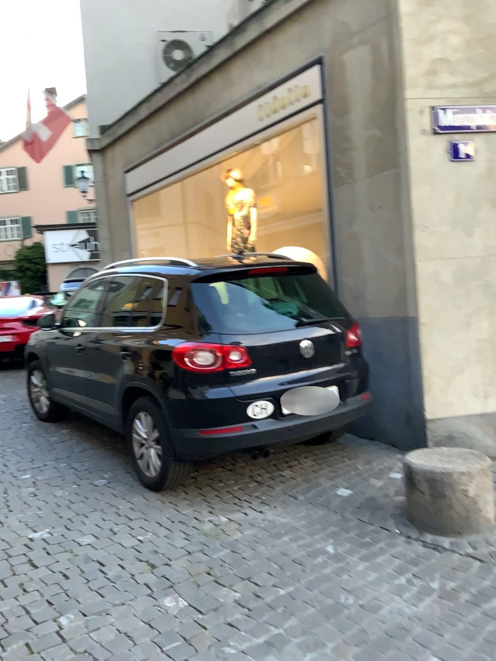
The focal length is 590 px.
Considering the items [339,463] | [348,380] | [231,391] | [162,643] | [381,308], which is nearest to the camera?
[162,643]

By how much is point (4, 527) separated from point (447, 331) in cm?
340

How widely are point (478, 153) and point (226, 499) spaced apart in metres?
3.22

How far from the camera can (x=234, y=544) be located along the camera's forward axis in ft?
10.8

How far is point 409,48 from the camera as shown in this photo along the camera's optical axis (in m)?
4.48

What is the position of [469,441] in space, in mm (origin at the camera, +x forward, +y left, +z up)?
(4458, -1668, -836)

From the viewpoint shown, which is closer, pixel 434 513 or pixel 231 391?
pixel 434 513

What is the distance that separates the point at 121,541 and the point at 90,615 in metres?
0.73

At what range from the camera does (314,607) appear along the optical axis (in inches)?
104

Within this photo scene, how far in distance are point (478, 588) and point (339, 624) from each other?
30.1 inches

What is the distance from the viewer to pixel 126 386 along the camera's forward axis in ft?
14.9

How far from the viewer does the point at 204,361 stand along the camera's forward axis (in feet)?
12.5

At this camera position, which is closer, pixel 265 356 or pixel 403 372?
pixel 265 356

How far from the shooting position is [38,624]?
2.51m

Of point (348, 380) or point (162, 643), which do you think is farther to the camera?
point (348, 380)

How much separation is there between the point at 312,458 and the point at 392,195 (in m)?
2.19

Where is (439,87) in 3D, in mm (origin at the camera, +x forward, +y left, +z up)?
(4501, -1465, 1859)

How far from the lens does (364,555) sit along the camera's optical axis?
10.4 ft

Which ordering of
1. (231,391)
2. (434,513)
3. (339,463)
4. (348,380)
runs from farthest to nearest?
(339,463) > (348,380) > (231,391) > (434,513)

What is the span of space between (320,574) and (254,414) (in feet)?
3.77

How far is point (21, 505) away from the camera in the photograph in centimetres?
385

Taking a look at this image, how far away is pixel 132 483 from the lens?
4.26 metres

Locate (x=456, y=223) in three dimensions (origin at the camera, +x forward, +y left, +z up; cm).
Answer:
(457, -161, 83)
